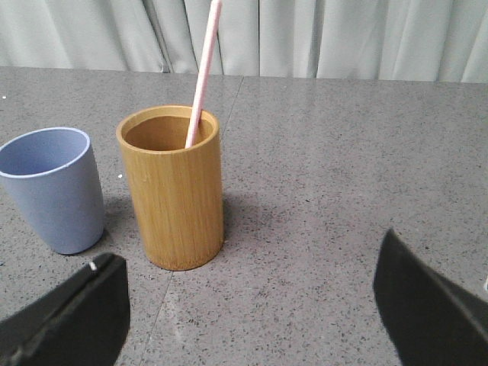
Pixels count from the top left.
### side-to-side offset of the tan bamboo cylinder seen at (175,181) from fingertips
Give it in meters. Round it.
From here, 0.05 m left.

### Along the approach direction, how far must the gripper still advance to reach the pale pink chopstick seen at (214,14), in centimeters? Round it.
Approx. 22 cm.

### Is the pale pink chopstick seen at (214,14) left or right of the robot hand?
From what I can see, left.

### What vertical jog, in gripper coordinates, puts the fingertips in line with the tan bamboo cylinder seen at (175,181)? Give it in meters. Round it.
Move the gripper 0.04 m down.

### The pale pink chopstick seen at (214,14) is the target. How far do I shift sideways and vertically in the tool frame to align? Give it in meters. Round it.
It's 0.03 m left and 0.08 m up.

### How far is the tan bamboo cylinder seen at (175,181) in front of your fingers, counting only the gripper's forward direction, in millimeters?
Looks like 169 mm.

